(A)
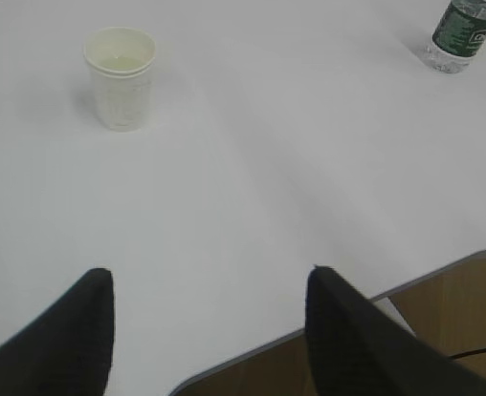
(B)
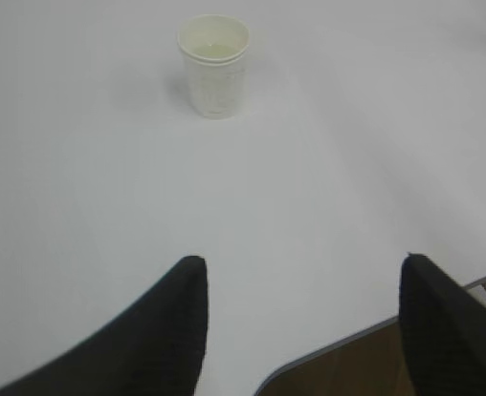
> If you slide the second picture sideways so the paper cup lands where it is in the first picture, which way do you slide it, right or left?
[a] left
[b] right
a
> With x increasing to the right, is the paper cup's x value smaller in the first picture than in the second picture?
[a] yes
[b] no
a
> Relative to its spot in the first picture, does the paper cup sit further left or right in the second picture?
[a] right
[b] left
a
